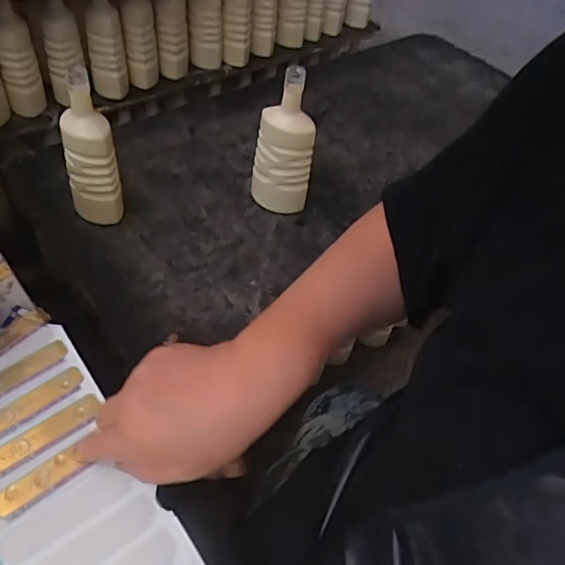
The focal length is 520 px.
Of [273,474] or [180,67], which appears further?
[180,67]

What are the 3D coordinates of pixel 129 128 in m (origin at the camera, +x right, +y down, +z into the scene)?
(-0.323, -0.325, 1.074)

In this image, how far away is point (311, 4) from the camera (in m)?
1.551

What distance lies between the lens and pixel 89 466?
374 millimetres

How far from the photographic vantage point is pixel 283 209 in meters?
0.966

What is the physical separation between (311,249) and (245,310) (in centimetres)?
21.5

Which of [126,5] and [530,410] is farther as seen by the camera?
[126,5]

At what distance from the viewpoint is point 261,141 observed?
903 mm

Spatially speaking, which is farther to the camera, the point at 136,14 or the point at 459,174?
the point at 136,14

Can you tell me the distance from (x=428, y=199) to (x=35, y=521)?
35.9 cm

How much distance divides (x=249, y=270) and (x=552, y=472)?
0.704 meters

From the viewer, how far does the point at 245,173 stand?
1.080 meters

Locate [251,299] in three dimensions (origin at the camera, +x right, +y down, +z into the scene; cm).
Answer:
(-5.0, 2.7, 83.1)

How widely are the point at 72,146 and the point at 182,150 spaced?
1.074 ft

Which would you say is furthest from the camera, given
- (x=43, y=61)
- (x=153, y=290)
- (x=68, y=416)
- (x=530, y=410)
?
(x=43, y=61)

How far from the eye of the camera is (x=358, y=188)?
3.494ft

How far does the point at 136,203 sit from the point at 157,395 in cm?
67.0

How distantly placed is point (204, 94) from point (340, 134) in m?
0.353

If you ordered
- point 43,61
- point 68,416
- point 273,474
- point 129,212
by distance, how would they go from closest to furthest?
point 68,416, point 273,474, point 129,212, point 43,61

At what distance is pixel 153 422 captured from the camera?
32.8cm

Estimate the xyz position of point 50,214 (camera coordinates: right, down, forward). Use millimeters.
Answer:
(-405, -119, 885)

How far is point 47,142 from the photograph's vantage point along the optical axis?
1078 mm

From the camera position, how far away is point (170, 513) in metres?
0.361
